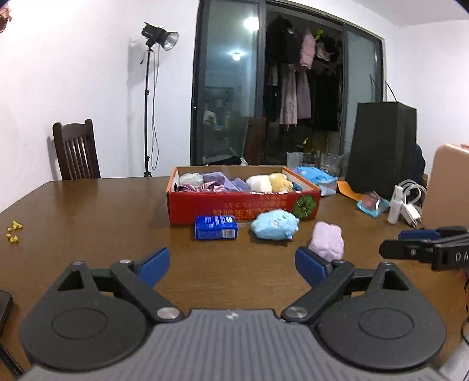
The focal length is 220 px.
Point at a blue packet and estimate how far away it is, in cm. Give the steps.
Pixel: (217, 227)
Edge pixels: (194, 228), (238, 227)
Apparent size = sqrt((238 - 194)^2 + (228 - 227)^2) = 44 px
True size: about 7.4 cm
Distance = focal length * true size / apparent size = 220 * 7.4 / 44 = 37.0 cm
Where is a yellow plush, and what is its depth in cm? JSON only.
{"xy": [280, 182], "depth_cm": 55.7}
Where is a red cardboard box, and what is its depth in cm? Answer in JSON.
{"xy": [243, 207], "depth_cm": 42.0}
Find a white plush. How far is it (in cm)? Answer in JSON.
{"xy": [258, 183], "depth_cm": 53.2}
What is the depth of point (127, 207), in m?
0.48
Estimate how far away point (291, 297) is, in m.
0.25
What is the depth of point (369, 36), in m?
1.75
